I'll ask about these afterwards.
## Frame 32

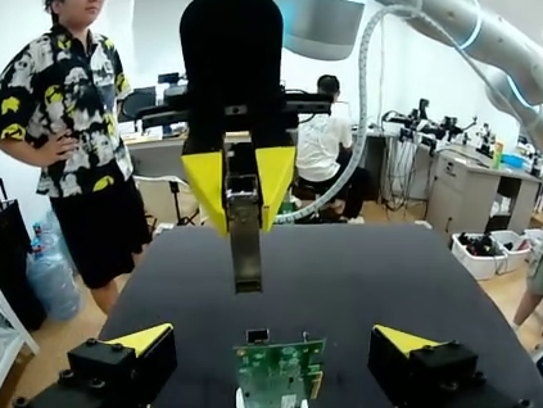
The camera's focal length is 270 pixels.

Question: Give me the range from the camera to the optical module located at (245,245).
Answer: 0.13 metres

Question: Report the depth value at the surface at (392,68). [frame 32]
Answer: 2.45 metres

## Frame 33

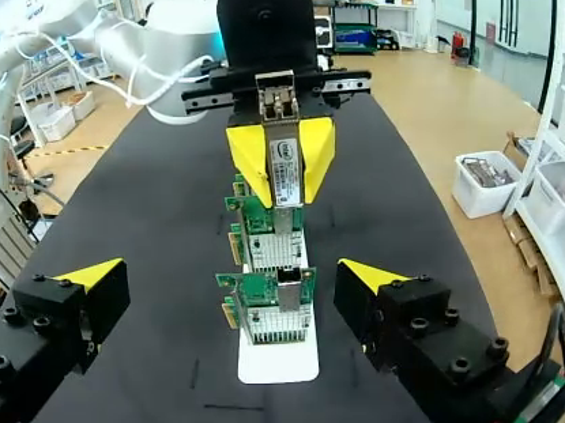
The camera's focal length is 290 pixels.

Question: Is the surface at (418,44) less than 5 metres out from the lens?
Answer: yes

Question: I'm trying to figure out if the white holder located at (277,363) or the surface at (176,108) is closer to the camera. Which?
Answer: the white holder located at (277,363)

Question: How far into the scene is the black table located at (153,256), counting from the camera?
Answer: 0.37 metres

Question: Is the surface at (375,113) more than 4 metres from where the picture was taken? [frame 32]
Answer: no

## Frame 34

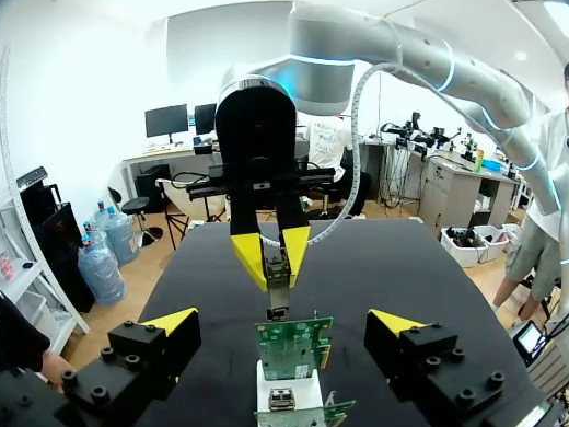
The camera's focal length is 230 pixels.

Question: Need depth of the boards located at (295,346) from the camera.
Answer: 0.19 metres

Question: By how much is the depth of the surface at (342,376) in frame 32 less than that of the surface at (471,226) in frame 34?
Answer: 1.39 metres

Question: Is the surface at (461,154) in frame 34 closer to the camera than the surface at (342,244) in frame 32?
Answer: no

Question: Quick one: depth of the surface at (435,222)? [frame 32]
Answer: 1.82 metres

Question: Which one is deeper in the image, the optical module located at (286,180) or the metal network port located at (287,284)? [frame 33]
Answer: the metal network port

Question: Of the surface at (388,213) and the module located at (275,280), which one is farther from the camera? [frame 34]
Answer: the surface at (388,213)

